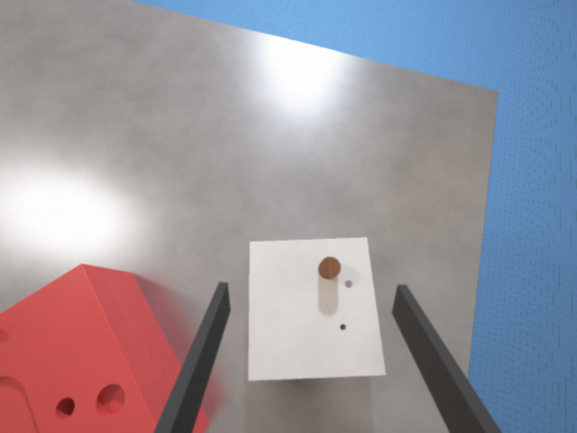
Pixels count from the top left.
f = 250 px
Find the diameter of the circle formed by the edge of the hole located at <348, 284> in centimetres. 0.6 centimetres
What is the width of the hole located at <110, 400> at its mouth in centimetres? 1.9 centimetres
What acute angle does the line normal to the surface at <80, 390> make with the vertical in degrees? 0°
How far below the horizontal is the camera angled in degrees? 72°
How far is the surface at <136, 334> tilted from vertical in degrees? 0°
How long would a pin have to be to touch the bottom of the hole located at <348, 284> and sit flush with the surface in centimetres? 0.4 centimetres
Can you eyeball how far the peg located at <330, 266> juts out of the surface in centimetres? 1.5 centimetres
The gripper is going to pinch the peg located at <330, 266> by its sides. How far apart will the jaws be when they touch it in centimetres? 1.6 centimetres
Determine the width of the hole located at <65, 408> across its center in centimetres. 1.2 centimetres
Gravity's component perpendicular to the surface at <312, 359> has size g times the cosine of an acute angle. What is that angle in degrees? 0°
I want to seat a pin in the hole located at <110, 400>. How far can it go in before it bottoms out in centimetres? 0.6 centimetres
